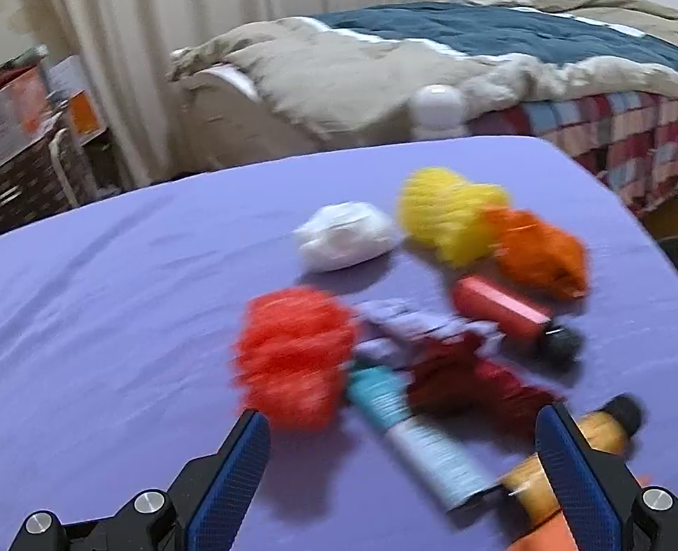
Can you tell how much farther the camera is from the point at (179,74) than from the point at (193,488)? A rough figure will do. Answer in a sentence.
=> Depth difference is 1.28 metres.
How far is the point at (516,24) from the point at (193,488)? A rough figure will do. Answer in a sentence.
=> They're about 1.35 metres apart.
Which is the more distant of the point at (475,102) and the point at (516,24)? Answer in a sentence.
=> The point at (516,24) is farther.
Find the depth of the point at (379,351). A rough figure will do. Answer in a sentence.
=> It's about 0.20 metres away.
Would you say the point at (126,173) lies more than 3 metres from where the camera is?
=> No.
